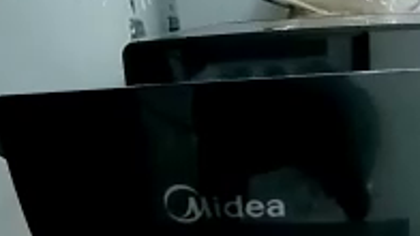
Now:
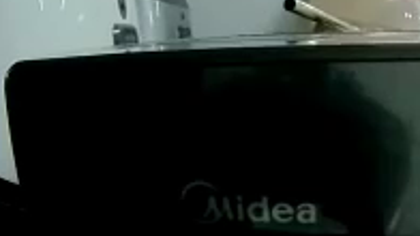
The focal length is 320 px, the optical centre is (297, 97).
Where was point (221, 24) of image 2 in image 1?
[207, 13]
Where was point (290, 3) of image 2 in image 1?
out of view
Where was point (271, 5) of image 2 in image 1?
out of view
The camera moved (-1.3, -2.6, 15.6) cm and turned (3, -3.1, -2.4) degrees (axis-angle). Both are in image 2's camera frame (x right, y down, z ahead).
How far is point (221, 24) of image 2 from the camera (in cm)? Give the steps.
In image 1: (207, 13)
Lens distortion: small
With the camera's turn undone = (207, 13) rotated by (-3, 3.1, 2.4) degrees = (230, 28)
Shift in x = 230 − 221 = 9 px, too small to triangulate
Depth ≈ 150.0 cm
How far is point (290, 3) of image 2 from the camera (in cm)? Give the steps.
In image 1: out of view, so can't triangulate
Depth ≈ 75.4 cm
